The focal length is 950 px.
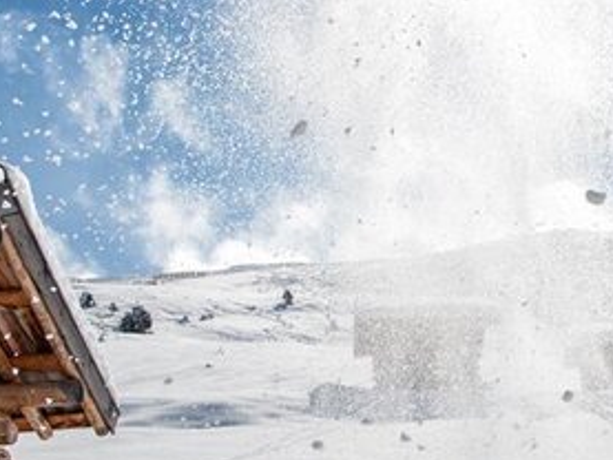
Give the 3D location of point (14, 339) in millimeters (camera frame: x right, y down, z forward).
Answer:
(-2688, 1056, 9673)

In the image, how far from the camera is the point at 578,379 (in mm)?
33167

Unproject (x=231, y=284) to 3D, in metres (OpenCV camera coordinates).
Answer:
(-5.70, 4.40, 78.11)

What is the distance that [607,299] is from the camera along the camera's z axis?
57316 millimetres

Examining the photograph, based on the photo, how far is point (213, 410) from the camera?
76.5 ft

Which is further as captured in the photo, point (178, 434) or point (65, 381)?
point (178, 434)

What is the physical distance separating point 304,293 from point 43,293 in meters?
64.2

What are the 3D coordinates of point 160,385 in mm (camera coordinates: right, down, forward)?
(-4231, 4706, 29647)

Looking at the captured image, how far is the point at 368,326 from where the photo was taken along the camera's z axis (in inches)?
1249

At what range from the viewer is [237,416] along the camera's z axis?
75.3 feet

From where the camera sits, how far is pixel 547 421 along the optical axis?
19645 mm

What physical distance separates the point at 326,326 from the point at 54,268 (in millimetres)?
48115

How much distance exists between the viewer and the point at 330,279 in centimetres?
8053

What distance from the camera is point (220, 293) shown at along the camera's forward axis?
70.4 m

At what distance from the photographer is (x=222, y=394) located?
2604 cm

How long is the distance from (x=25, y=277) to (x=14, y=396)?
6.93 ft

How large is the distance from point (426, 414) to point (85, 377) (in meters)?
14.2

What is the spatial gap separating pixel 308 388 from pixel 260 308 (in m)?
34.2

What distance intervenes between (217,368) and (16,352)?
24590 millimetres
